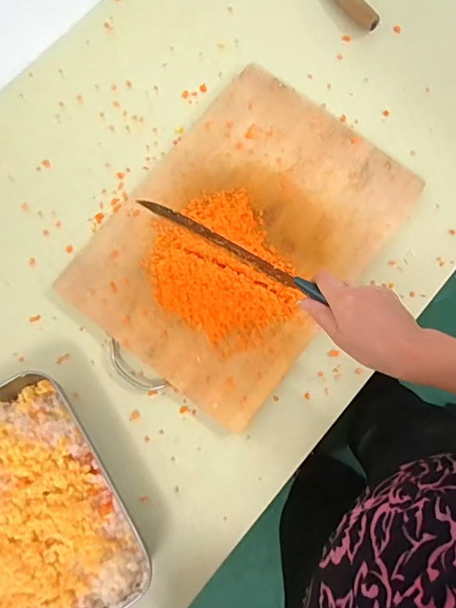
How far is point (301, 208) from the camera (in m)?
0.542
